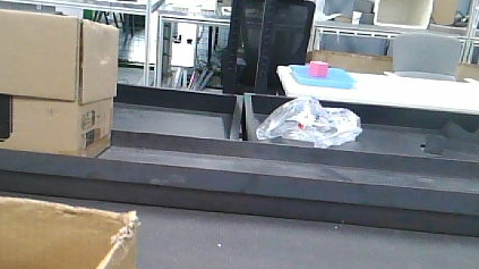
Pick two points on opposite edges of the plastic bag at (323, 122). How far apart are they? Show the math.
Real size ≈ 27.4 cm
Edges: (268, 116), (360, 127)
Size in the image = √((360 - 268)² + (127 - 116)²) = 93 px
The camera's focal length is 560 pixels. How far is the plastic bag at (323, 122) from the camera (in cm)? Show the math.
Distance = focal length · real size / size in the image = 560 · 27.4 / 93 = 165.0 cm
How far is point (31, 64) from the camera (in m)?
0.894
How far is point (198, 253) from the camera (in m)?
0.807
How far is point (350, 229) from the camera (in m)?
0.918
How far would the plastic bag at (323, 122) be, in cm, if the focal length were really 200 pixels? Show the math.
Distance = focal length · real size / size in the image = 200 · 27.4 / 93 = 58.9 cm
